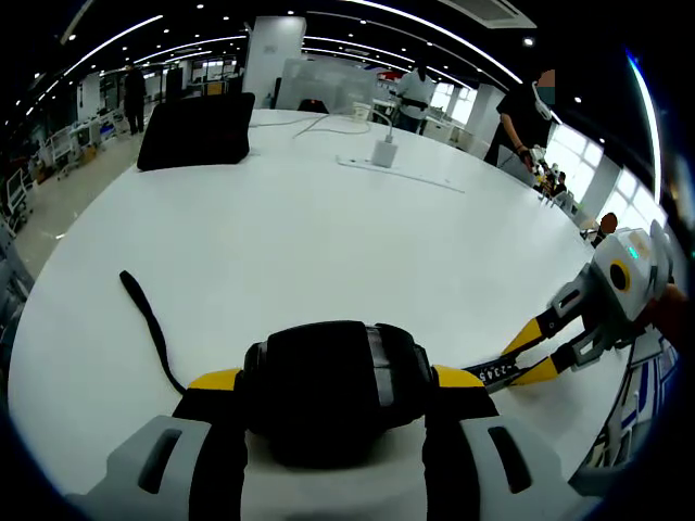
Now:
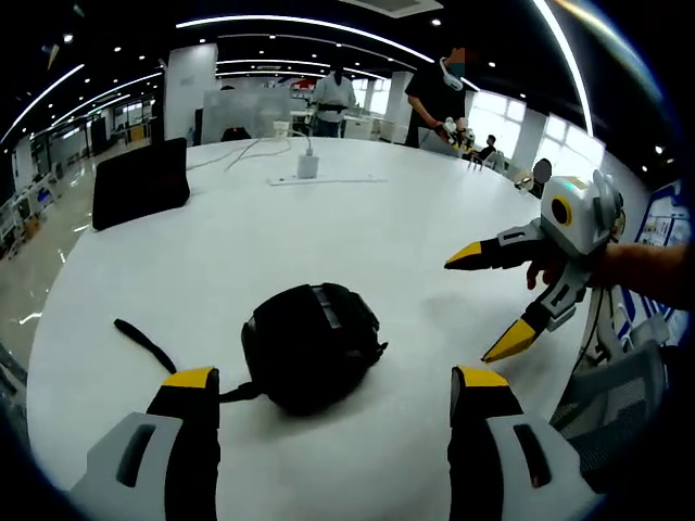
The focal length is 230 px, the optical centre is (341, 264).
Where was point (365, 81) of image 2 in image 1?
[451, 87]
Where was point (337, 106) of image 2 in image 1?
[420, 103]
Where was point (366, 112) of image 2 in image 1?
[448, 117]
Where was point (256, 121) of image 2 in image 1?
[337, 100]
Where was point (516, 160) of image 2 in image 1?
[584, 205]
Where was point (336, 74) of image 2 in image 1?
[419, 70]
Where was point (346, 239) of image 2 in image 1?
[410, 245]
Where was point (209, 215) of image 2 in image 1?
[261, 179]
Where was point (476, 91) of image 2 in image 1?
[558, 124]
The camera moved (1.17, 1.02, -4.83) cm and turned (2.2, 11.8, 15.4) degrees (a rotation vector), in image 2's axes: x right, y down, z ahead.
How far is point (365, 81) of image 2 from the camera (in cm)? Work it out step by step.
Match in image 1: (451, 87)
Lens distortion: too large to triangulate
Depth by eye ≈ 511.9 cm
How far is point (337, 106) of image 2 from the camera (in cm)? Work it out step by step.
Match in image 1: (420, 103)
Lens distortion: too large to triangulate
Depth by eye ≈ 217.5 cm
